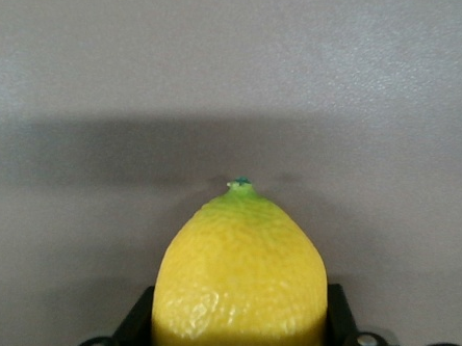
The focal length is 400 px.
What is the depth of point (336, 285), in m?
0.15
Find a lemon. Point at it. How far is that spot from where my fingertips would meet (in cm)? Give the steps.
Where the fingertips would meet: pixel (244, 300), depth: about 16.4 cm
Lemon: pixel (239, 300), depth: about 11.1 cm
Ahead = object depth - fingertip depth = 11.1 - 16.4 = -5.3 cm
Right of the fingertips: about 0.2 cm
Down from the fingertips: about -1.9 cm
Distance = sqrt(ahead^2 + right^2 + down^2) = sqrt((-5.3)^2 + 0.2^2 + (-1.9)^2) = 5.6 cm
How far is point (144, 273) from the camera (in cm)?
16.2
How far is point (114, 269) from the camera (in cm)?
16.2
